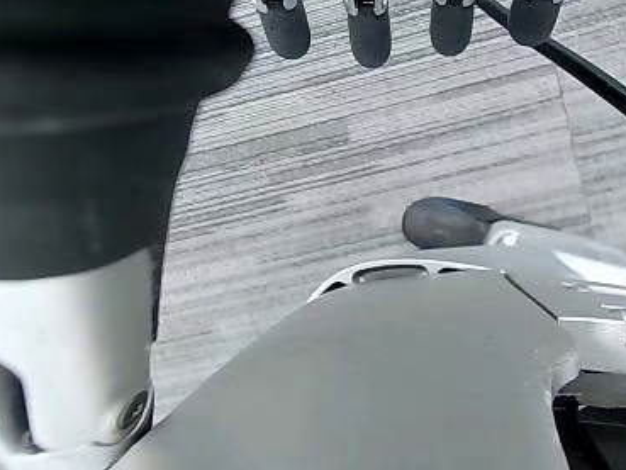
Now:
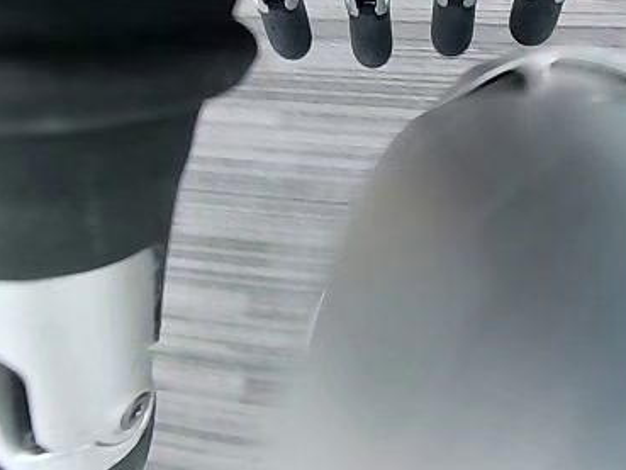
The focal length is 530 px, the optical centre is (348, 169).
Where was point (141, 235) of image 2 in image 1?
on the gripper
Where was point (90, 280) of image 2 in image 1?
on the gripper
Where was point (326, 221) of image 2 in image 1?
[155, 374]
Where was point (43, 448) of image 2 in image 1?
on the gripper
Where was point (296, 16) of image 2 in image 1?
on the gripper
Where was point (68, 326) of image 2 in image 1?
on the gripper
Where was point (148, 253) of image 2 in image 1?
on the gripper
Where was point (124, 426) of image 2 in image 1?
on the gripper
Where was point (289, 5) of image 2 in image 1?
on the gripper
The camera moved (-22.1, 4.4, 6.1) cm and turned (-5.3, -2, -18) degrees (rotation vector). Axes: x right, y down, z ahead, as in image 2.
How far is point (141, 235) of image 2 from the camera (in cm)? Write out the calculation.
Match in image 1: it moves with the camera, so can't triangulate
Depth ≈ 7.0 cm
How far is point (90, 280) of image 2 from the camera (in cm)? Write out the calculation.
Match in image 1: it moves with the camera, so can't triangulate
Depth ≈ 6.7 cm
